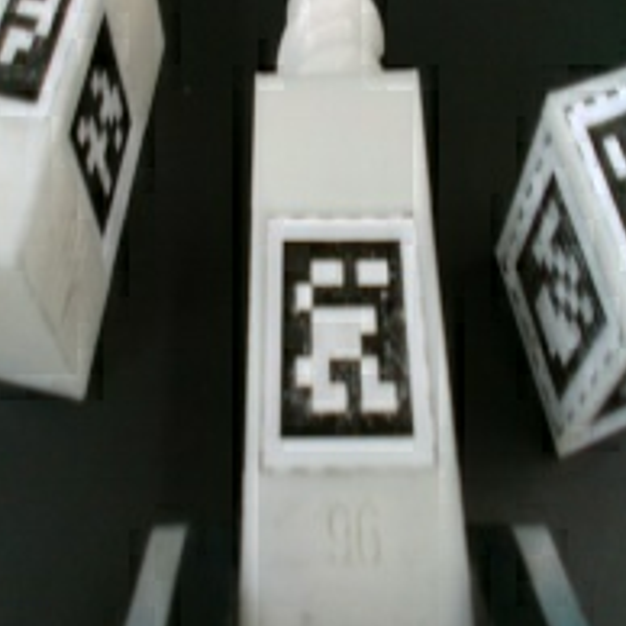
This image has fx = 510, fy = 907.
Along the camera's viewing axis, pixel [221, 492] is 104 millimeters out.
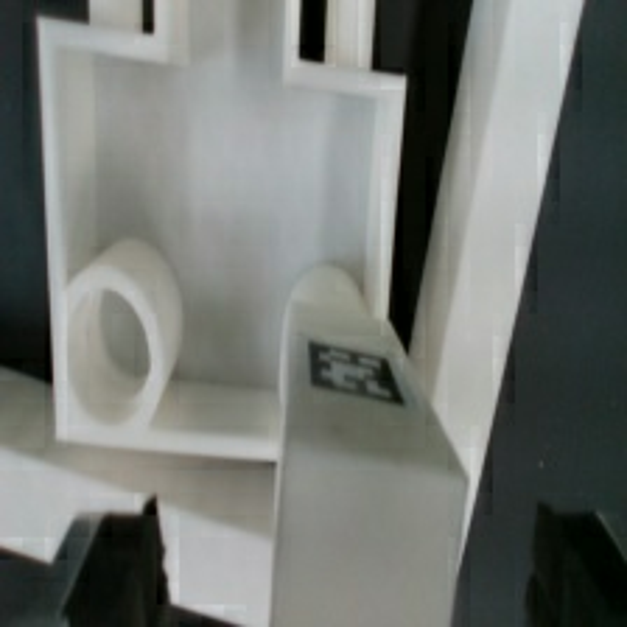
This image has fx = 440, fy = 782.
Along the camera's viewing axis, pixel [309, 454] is 71 millimeters out.
